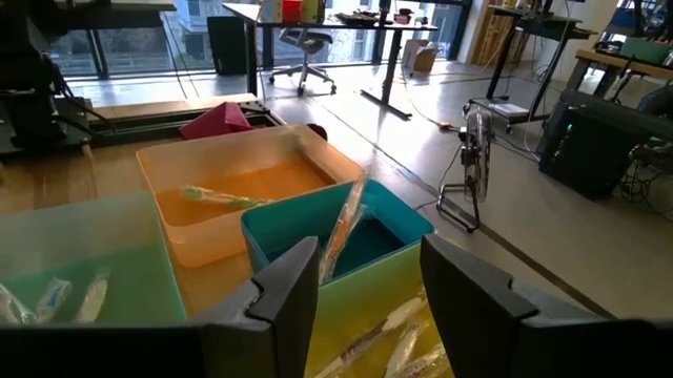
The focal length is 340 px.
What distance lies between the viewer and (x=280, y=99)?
3.222 metres

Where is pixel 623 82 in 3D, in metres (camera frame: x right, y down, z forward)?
(2.300, -0.875, 2.778)

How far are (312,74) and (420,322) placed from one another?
362.9 centimetres

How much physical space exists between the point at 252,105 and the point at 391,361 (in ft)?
1.951

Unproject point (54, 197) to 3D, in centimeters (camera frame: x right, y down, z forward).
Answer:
(-38.0, 1.2, 44.2)

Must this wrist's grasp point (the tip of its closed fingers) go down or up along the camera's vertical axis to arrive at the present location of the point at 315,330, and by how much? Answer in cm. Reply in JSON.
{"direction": "down", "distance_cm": 11.2}

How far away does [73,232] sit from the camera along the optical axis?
1.148 ft

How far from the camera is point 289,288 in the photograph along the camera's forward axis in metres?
0.069

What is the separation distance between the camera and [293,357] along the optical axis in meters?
0.073

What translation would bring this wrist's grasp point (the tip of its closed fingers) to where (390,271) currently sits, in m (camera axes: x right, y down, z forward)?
(0.036, 0.064, 0.231)

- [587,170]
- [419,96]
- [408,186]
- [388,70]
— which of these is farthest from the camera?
[419,96]

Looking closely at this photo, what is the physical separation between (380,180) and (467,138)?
0.617 metres

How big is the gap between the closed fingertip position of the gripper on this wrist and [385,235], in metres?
0.338

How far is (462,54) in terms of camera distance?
5.302 meters

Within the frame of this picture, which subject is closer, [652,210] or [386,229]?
[386,229]

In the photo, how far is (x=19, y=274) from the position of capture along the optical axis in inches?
13.28

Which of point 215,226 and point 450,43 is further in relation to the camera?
point 450,43

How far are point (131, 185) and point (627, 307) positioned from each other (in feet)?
6.549

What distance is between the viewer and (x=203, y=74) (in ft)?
11.531

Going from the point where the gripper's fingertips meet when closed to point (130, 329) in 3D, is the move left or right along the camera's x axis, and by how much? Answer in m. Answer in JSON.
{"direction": "left", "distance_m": 0.032}

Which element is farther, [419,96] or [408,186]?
[419,96]

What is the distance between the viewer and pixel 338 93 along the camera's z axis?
3563 mm

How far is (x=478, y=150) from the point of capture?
1.813m

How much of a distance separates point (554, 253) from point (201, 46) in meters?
3.571

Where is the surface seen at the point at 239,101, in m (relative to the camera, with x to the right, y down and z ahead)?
(-0.236, -0.198, 0.769)

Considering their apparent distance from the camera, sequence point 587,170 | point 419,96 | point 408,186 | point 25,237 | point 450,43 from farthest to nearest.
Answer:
point 450,43, point 419,96, point 587,170, point 408,186, point 25,237

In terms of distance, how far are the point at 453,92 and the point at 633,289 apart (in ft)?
9.491
